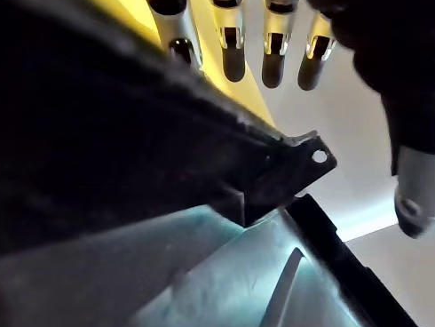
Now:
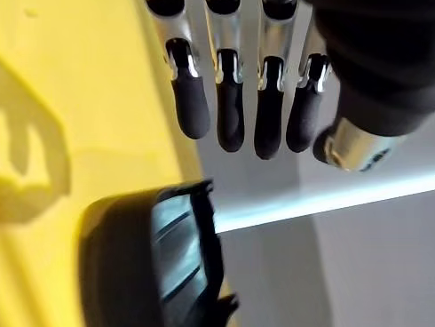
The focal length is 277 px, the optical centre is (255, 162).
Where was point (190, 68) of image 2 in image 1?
moved
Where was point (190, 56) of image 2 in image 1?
moved
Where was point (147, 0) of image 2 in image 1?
on the gripper
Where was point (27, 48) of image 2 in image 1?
out of view
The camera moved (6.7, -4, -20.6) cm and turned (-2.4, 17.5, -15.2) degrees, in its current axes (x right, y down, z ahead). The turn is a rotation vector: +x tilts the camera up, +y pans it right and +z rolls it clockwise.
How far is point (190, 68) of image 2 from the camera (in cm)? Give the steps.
Match in image 1: it moved, so can't triangulate
Depth by eye ≈ 13.1 cm
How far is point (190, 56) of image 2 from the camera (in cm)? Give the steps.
Match in image 1: it moved, so can't triangulate
Depth by eye ≈ 12.8 cm
